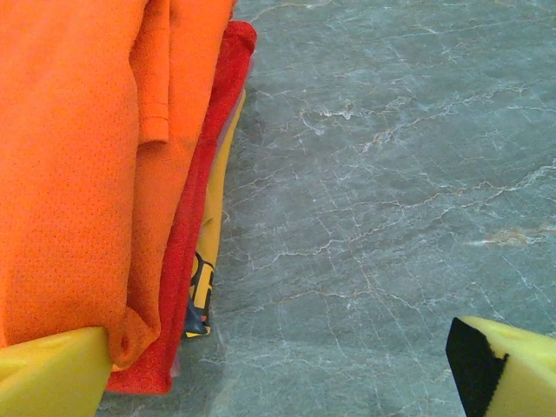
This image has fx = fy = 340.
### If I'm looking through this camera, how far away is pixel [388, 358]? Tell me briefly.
Pixel [388, 358] appears at a camera distance of 14.4 cm.

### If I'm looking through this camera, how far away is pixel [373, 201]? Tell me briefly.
Pixel [373, 201] appears at a camera distance of 19.1 cm.

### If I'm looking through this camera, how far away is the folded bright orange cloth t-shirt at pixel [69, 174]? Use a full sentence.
The folded bright orange cloth t-shirt at pixel [69, 174] appears at a camera distance of 9.0 cm.

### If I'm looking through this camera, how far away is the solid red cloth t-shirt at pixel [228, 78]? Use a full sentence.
The solid red cloth t-shirt at pixel [228, 78] appears at a camera distance of 19.4 cm.

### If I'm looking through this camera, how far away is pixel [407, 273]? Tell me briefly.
Pixel [407, 273] appears at a camera distance of 16.5 cm.

